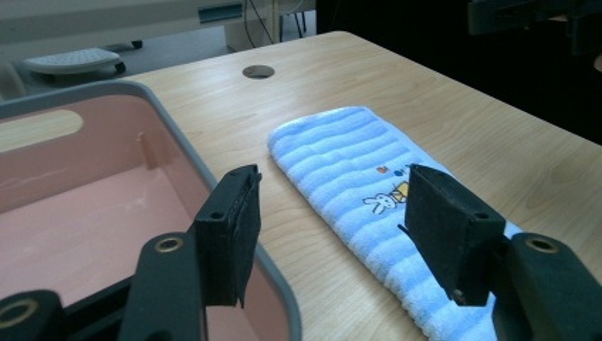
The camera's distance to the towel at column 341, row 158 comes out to 30.1 cm.
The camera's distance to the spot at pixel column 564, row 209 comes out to 28.5 cm.
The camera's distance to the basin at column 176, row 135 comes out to 20.2 cm.
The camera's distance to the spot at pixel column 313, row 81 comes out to 45.7 cm.
